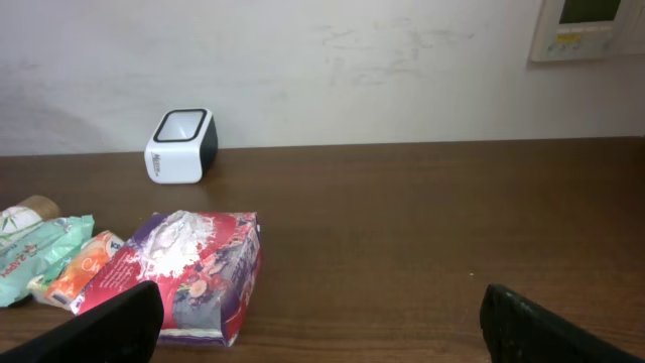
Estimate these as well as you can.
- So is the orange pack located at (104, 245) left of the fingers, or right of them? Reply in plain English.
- For the orange pack located at (104, 245), it's left.
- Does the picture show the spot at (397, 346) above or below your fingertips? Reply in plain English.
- The spot at (397, 346) appears below the fingertips in the picture.
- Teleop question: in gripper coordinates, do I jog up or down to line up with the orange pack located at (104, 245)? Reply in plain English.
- Shift down.
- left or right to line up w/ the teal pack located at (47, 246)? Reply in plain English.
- Left!
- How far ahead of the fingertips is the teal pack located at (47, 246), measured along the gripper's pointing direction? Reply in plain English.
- About 20.6 centimeters, forward only.
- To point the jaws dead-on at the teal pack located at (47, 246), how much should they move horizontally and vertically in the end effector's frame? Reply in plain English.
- Move the gripper 28.6 centimeters to the left and 13.3 centimeters down.
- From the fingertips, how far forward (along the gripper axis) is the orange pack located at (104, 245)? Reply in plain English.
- Approximately 18.7 centimeters.
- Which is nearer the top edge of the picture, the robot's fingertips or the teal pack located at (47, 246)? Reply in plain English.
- The teal pack located at (47, 246) is nearer the top of the picture than the robot's fingertips.
